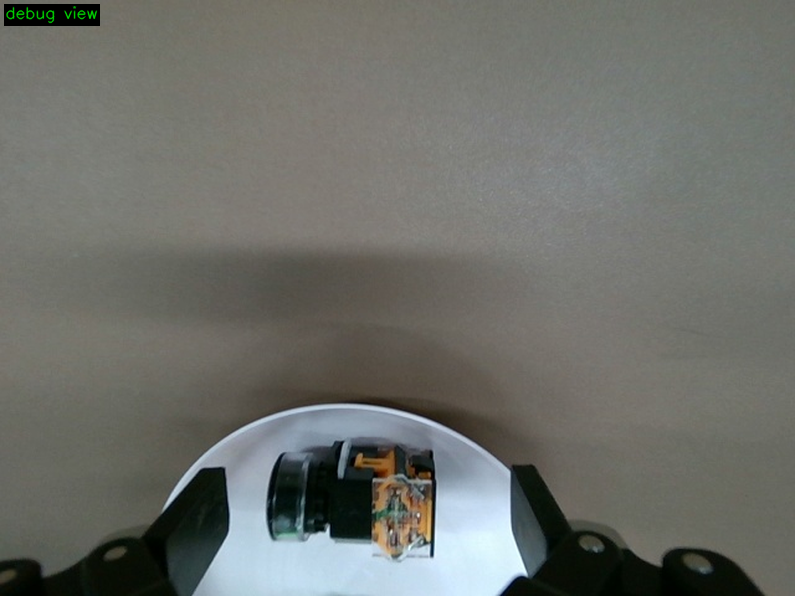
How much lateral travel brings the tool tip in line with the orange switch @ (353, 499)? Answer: Left 0.3 inches.
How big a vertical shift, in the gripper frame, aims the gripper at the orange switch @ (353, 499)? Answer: Down 0.8 inches.
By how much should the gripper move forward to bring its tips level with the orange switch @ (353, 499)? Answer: Around 0.8 inches.
